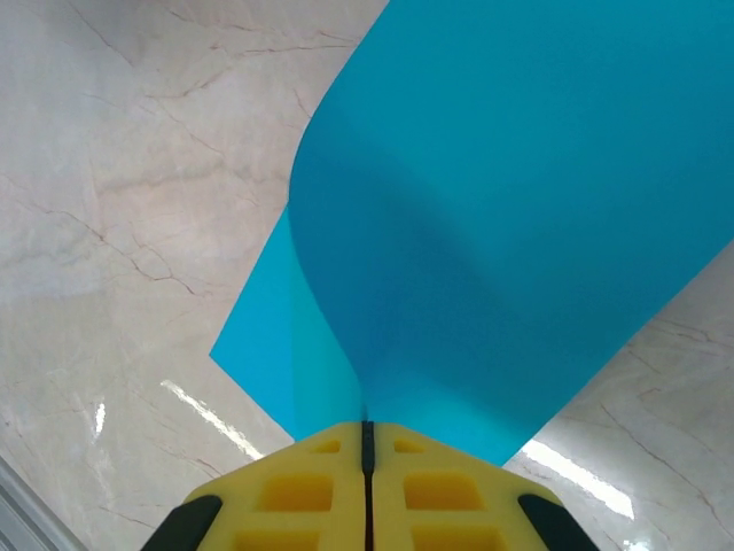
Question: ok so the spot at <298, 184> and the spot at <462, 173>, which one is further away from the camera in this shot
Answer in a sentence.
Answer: Between the spot at <298, 184> and the spot at <462, 173>, the more distant from the lens is the spot at <298, 184>.

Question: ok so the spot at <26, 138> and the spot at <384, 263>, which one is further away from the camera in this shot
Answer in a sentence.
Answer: Between the spot at <26, 138> and the spot at <384, 263>, the more distant from the lens is the spot at <26, 138>.

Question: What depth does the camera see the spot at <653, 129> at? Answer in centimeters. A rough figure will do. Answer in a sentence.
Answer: The camera sees the spot at <653, 129> at a depth of 10 cm.

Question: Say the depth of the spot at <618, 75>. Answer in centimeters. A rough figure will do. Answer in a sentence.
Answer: Along the camera's viewing axis, the spot at <618, 75> is 10 cm out.

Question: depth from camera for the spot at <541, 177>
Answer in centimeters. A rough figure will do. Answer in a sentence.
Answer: Seen from the camera, the spot at <541, 177> lies at a depth of 11 cm.

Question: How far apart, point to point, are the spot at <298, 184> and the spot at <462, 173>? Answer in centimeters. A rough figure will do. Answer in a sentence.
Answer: The distance from the spot at <298, 184> to the spot at <462, 173> is 5 cm.

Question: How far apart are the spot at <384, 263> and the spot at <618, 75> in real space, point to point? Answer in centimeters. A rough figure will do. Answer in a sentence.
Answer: Taking depth into account, the spot at <384, 263> and the spot at <618, 75> are 7 cm apart.

